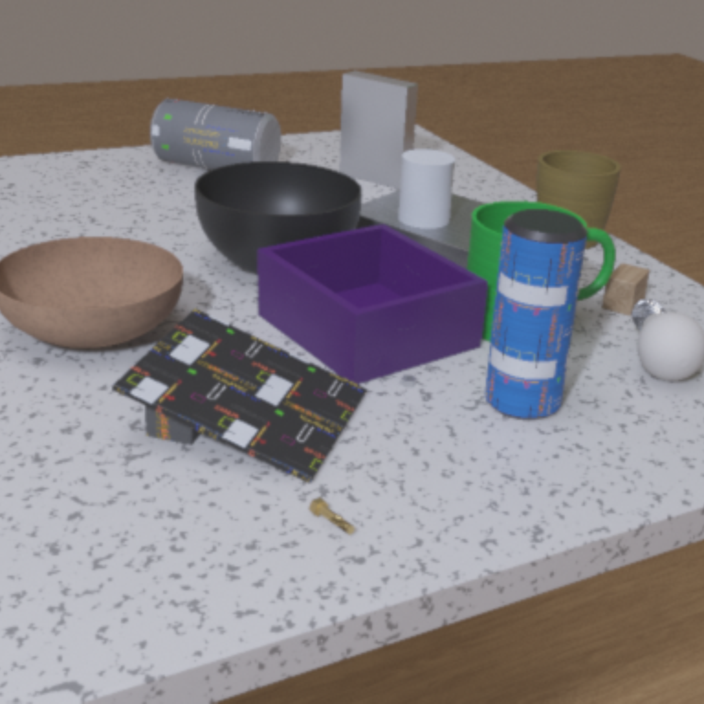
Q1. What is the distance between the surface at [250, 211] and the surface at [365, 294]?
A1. around 159 mm

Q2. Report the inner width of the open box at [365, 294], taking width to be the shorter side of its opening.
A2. around 104 mm

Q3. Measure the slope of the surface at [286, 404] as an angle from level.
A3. around 17°

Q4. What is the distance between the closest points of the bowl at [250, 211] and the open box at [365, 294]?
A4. around 10 mm

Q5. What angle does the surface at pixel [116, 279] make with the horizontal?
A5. around 45°

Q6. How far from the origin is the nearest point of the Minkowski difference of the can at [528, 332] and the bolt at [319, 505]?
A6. around 159 mm

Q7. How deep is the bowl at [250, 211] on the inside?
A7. around 66 mm

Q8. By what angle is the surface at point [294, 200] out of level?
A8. around 68°

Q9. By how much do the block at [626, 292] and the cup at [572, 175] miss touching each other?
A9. around 92 mm

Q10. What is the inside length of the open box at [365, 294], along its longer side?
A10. around 117 mm

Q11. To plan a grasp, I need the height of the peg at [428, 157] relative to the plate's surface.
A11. around 57 mm

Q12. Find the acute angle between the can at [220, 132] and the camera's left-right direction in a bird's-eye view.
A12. around 19°

